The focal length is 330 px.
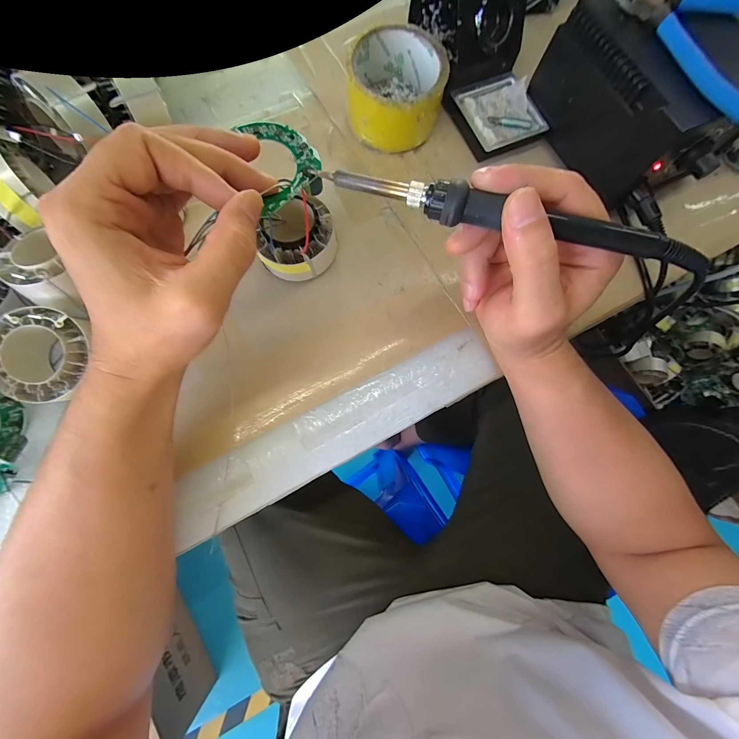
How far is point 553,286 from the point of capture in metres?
0.16

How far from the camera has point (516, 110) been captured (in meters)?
0.31

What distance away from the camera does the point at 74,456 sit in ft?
0.56

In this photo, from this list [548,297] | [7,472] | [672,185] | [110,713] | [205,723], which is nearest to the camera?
[548,297]

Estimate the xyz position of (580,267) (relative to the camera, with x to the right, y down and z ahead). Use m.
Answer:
(0.117, -0.056, 0.181)

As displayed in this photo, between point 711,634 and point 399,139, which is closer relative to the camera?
point 711,634

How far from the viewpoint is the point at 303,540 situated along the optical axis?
1.316ft

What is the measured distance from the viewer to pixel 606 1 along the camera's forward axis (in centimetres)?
24.2

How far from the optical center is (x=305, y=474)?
26.0cm

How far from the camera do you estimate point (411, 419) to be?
26.9 centimetres

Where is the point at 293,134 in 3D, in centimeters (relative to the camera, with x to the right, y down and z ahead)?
(-4.6, -14.2, 19.8)

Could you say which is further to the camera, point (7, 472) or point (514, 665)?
point (514, 665)

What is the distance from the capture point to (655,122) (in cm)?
23.2

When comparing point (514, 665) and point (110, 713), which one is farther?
point (514, 665)

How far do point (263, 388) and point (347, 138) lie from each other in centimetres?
25.0

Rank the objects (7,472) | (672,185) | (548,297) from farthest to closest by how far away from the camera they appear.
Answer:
(672,185), (7,472), (548,297)

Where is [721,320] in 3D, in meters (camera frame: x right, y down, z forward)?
(0.763, -0.106, 0.711)

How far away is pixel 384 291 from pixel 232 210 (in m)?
0.15

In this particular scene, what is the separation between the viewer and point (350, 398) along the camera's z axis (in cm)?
26.9

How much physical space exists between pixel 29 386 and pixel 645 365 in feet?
2.83

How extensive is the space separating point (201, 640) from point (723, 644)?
110.1 cm

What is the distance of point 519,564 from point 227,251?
445 millimetres

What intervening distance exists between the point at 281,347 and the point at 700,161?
0.37 m
